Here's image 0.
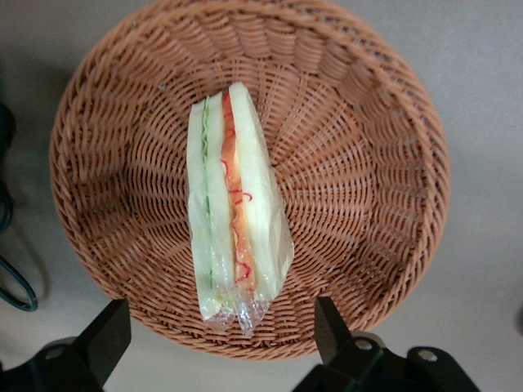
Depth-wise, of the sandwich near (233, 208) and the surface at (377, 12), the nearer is the sandwich near (233, 208).
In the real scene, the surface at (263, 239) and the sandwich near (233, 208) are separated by 1.0 inches, point to point.
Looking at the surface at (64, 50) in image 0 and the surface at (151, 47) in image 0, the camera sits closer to the surface at (151, 47) in image 0.
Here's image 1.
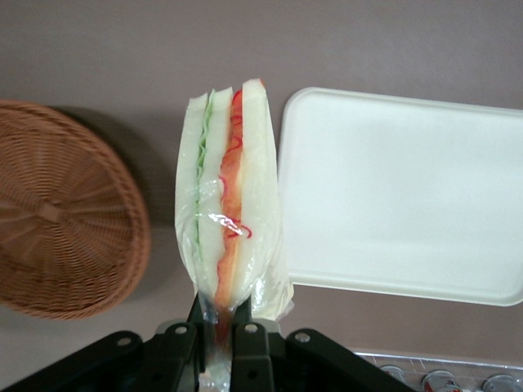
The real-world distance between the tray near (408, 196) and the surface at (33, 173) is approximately 19.3 inches.
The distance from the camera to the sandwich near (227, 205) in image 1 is 5.9 inches.
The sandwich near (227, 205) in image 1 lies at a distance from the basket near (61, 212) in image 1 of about 14.9 inches.
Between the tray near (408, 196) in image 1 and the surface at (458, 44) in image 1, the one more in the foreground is the surface at (458, 44) in image 1.
